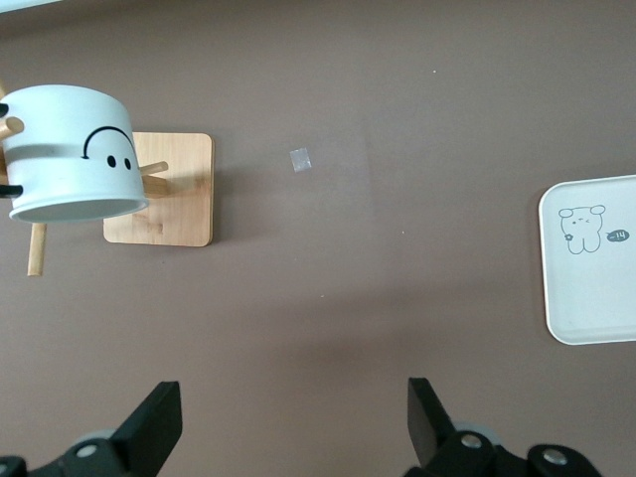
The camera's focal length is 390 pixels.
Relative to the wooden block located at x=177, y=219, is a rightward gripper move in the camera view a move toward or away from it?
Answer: Away from.
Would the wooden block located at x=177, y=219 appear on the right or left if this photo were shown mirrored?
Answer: Right.
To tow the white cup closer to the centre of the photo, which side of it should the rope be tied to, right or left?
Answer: Right.
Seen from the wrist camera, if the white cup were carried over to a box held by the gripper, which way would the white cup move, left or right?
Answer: Right.
